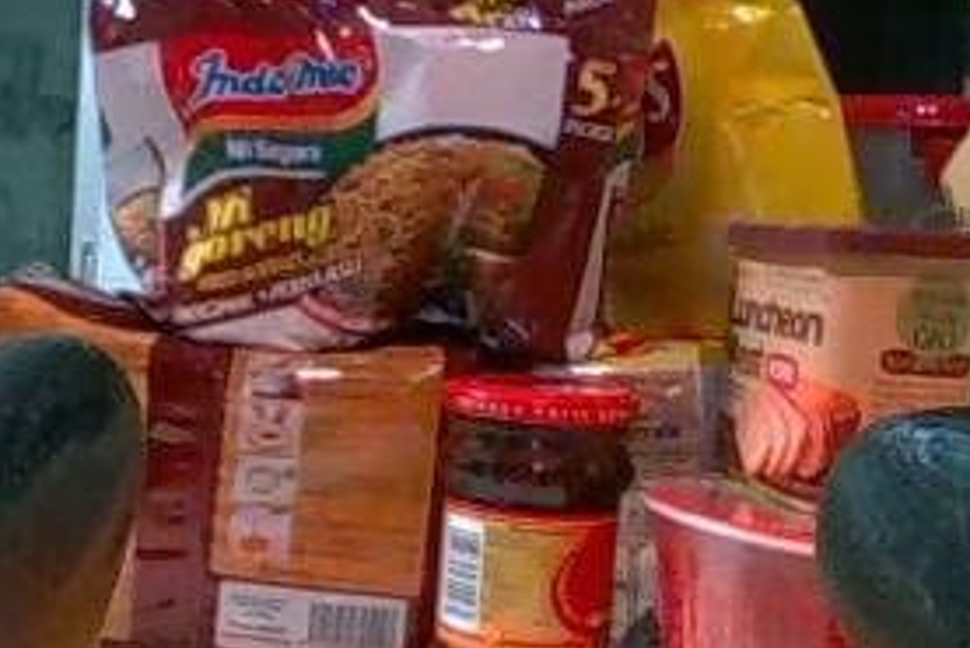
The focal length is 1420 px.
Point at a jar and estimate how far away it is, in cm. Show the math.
Position in the image: (537, 471)
Edge pixels: (442, 525), (613, 538)
Apparent size = √((613 - 442)² + (538 - 525)²) = 171 px
Physical size ≈ 5.4 cm
Distance from the camera = focal length × physical size / apparent size = 1420 × 5.4 / 171 = 44.8 cm
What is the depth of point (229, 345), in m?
0.485
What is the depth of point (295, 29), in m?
0.479
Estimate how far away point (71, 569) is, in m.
0.087
